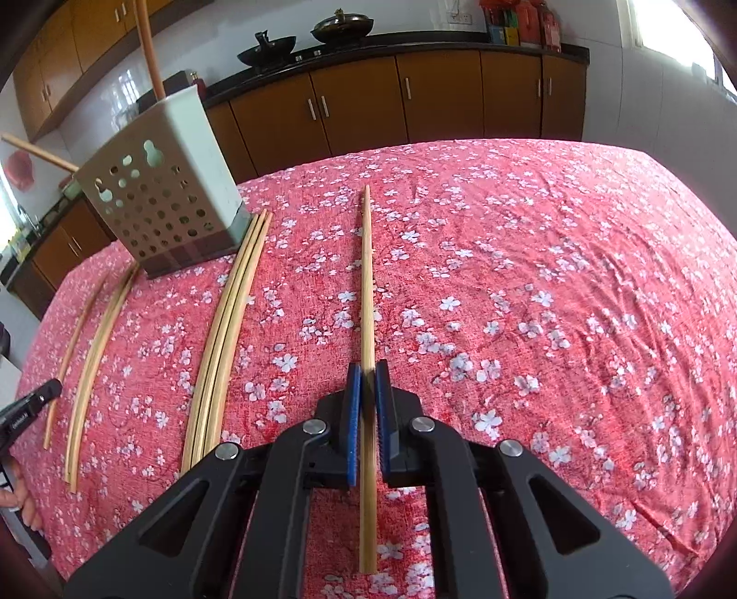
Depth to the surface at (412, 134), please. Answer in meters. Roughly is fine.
1.20 m
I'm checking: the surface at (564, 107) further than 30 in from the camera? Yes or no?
yes
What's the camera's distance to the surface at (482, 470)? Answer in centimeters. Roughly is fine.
6 cm
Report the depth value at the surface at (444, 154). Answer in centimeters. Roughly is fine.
28 cm
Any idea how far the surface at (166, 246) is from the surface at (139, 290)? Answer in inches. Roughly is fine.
3 in
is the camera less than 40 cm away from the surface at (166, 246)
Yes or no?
yes
